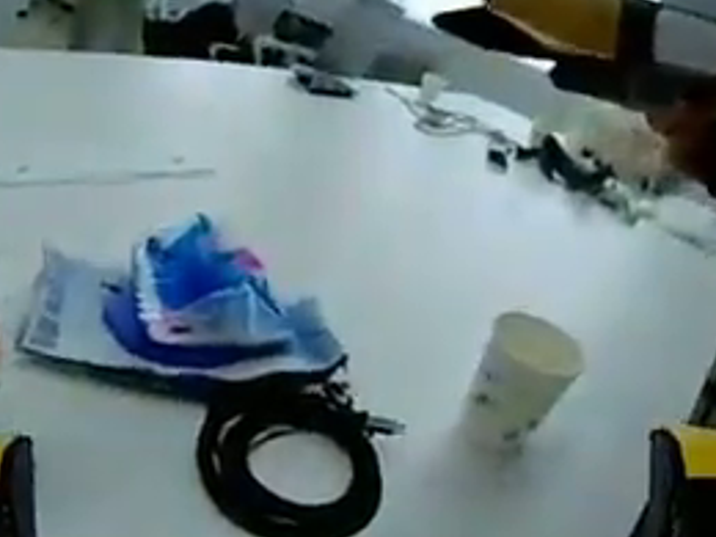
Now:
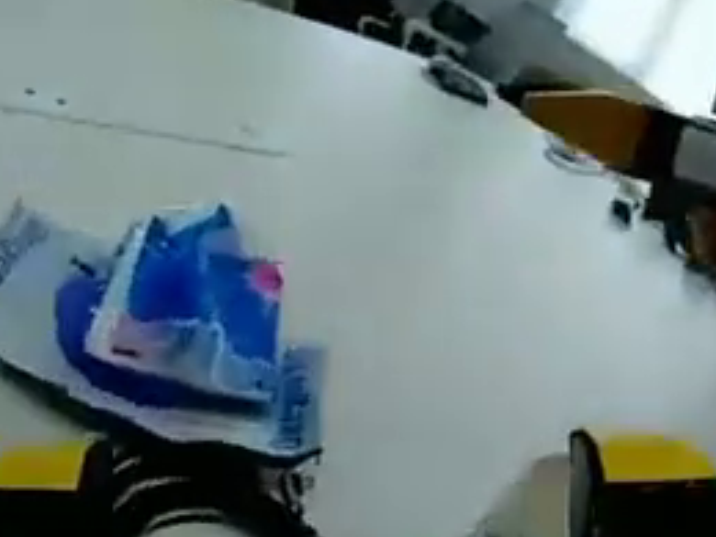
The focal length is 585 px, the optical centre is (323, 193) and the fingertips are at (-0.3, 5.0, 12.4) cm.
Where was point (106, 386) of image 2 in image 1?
[170, 362]
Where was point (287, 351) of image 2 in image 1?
[293, 304]
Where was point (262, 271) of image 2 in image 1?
[244, 258]
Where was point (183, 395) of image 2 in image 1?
[231, 351]
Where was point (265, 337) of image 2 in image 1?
[268, 300]
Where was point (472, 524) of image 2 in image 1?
[472, 375]
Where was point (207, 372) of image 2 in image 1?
[246, 328]
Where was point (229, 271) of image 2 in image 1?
[223, 261]
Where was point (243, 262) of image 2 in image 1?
[228, 254]
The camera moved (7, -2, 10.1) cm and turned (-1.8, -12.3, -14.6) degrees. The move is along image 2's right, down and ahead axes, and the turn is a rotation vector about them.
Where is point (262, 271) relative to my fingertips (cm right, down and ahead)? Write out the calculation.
Match in image 1: (244, 258)
Lens distortion: small
Without the rotation = (244, 258) rotated by (1.8, 12.3, 14.6) degrees = (357, 233)
Disparity in x = 357 − 262 = 95 px
Pixels from centre = 357 − 323 = 34 px
Depth = (focal length × move right − pixels from centre × move ahead) / disparity = (585 × 7 − 34 × 10.1) / 95 = (4095 − 343.4) / 95 = 3751.6 / 95 = 39.5 cm
Right of the camera = (x − centre x) × depth / focal length = (262 − 323) × 39.5 / 585 = -4.1 cm
Down from the camera = (y − centre y) × depth / focal length = (271 − 193) × 39.5 / 585 = 5.3 cm
Offset = (right, down, depth) − fingertips = (-4.1, 5.3, 39.5) − (-0.3, 5.0, 12.4) = (-3.8, 0.3, 27.1) cm
Would closing now pinch that exact spot? no
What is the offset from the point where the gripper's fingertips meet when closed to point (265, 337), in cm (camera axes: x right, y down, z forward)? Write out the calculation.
Match in image 1: (268, 300)
Lens distortion: small
Without the rotation = (268, 300) rotated by (1.8, 12.3, 14.6) degrees = (370, 280)
Disparity in x = 370 − 265 = 105 px
Pixels from centre = 370 − 323 = 47 px
Depth = (focal length × move right − pixels from centre × move ahead) / disparity = (585 × 7 − 47 × 10.1) / 105 = (4095 − 474.7) / 105 = 3620.3 / 105 = 34.5 cm
Right of the camera ≈ -3.5 cm
Down from the camera ≈ 8.7 cm
Offset = (right, down, depth) − fingertips = (-3.5, 8.7, 34.5) − (-0.3, 5.0, 12.4) = (-3.2, 3.7, 22.1) cm
Would closing now pinch that exact spot? no
